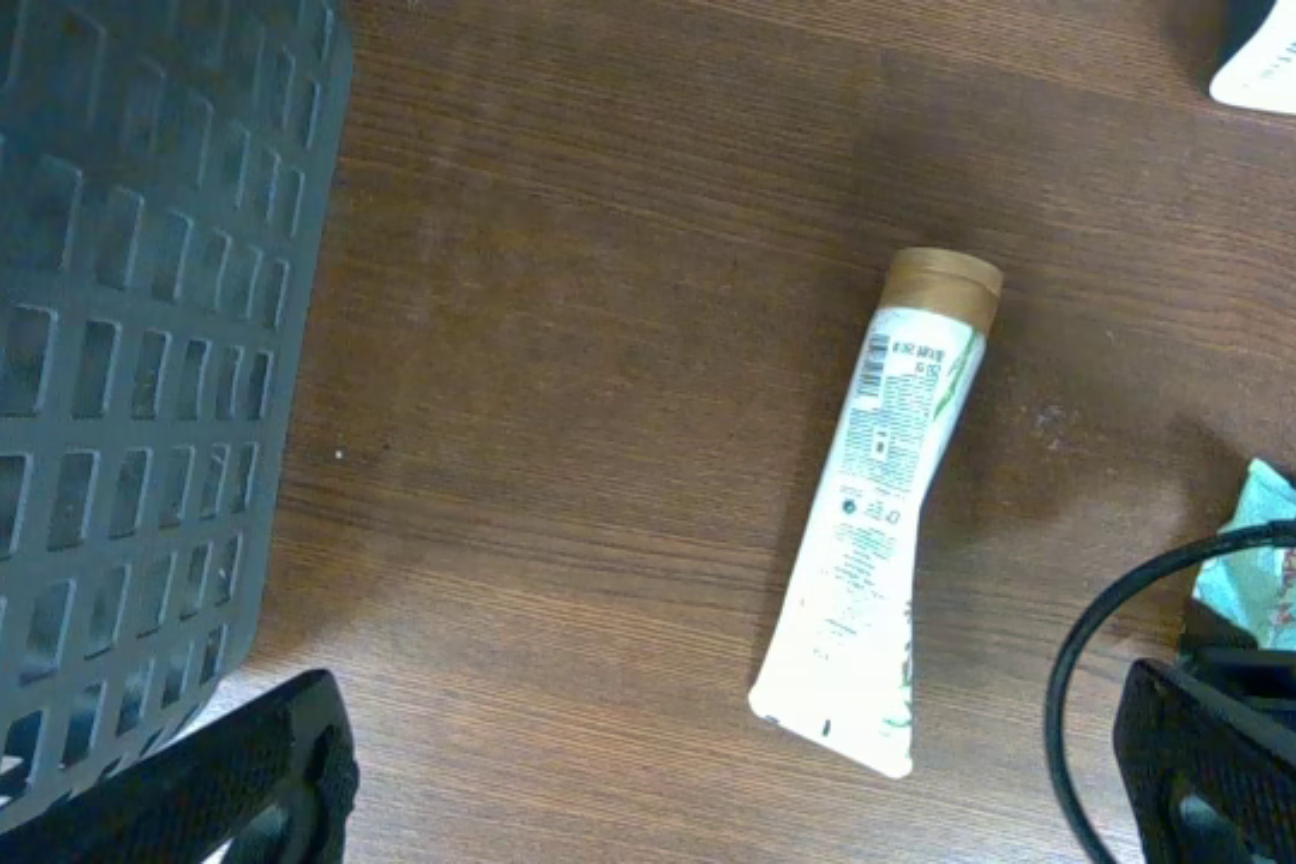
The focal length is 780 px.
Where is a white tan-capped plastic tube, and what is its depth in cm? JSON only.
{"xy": [836, 675], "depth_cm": 32.4}
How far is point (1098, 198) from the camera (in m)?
0.361
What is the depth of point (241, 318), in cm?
28.7
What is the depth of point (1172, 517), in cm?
36.0
